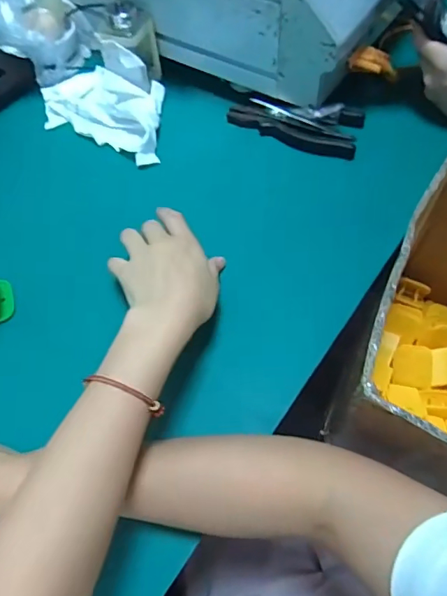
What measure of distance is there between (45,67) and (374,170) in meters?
0.44

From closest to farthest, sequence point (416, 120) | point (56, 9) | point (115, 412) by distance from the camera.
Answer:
point (115, 412), point (416, 120), point (56, 9)

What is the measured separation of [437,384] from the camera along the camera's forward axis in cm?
58.8

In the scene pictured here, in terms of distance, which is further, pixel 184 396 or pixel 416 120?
pixel 416 120

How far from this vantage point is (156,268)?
35.5cm

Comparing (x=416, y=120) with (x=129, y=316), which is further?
(x=416, y=120)

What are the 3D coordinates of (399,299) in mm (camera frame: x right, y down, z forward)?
(248, 2, 622)

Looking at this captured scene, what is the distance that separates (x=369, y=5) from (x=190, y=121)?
223 millimetres

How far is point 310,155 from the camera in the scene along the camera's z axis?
0.50 m

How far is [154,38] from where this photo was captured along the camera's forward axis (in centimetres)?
53.9

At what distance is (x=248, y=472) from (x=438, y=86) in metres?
0.44

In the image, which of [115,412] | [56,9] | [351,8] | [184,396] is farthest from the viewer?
[56,9]

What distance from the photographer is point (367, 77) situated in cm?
53.2

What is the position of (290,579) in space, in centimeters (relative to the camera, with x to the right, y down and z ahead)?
(6.8, 28.3, 44.4)

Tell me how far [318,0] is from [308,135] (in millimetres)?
131

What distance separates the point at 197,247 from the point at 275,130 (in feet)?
0.71

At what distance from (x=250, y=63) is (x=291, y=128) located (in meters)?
0.09

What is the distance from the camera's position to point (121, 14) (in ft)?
1.65

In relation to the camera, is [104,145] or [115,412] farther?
[104,145]

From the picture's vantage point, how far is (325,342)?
386 mm

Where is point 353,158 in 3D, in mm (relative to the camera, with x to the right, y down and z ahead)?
(144, -154, 486)

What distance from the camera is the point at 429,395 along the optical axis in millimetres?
578

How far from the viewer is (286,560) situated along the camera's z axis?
44.9 cm
